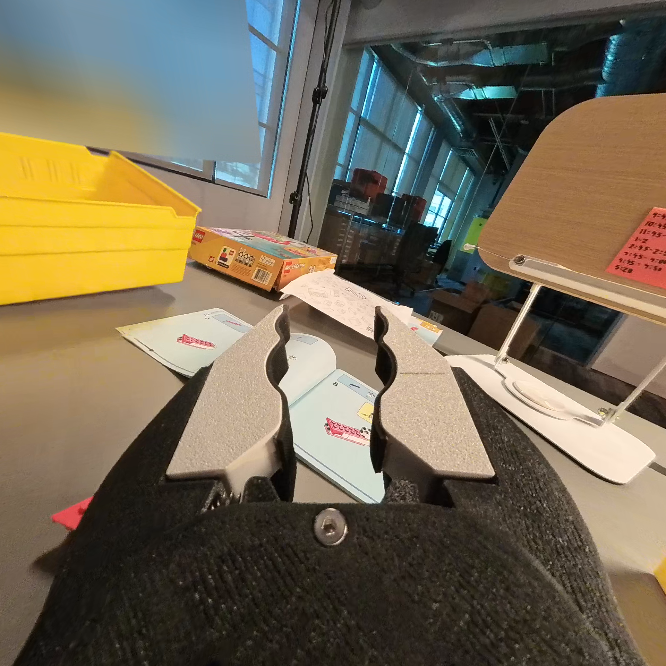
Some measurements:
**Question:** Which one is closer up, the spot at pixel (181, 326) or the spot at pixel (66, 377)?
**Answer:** The spot at pixel (66, 377).

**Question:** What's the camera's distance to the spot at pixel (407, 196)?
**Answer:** 477.5cm.

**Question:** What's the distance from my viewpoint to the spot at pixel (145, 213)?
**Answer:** 28.7cm.

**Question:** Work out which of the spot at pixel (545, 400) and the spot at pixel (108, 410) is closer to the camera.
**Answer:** The spot at pixel (108, 410).

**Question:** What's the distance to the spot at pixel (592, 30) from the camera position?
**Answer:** 239.1cm.

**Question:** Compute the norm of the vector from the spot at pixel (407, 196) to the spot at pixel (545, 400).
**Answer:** 511.7cm.

